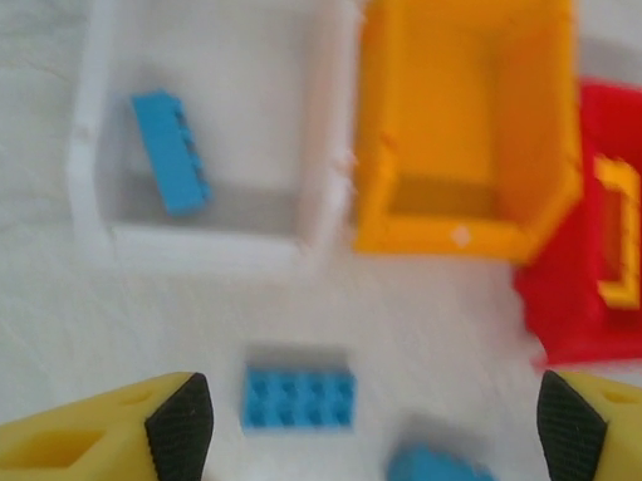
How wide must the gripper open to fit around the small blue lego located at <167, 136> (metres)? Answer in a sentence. In reality, the small blue lego located at <167, 136> is 0.023 metres wide.
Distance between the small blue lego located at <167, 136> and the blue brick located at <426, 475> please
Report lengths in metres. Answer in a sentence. As the crow flies, the small blue lego located at <167, 136> to the blue brick located at <426, 475> is 0.238 metres.
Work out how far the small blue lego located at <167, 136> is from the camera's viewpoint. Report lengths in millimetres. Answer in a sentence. The camera is separated from the small blue lego located at <167, 136> by 258 millimetres.
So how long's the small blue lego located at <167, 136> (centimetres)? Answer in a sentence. From one end to the other, the small blue lego located at <167, 136> is roughly 6.6 centimetres.
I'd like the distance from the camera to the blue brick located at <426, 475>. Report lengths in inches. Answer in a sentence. Looking through the camera, the blue brick located at <426, 475> is about 11.1 inches away.
